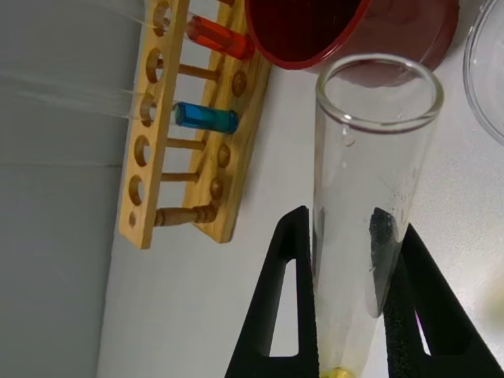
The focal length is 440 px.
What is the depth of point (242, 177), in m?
0.370
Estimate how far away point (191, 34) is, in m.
0.297
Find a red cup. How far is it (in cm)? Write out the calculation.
Pixel: (307, 29)
Edge pixels: (250, 34), (453, 34)
Apparent size = 453 − 250 = 203 px
Actual size ≈ 11.0 cm
Distance = focal length × actual size ÷ apparent size = 440 × 11.0 ÷ 203 = 23.8 cm
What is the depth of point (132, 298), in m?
0.543
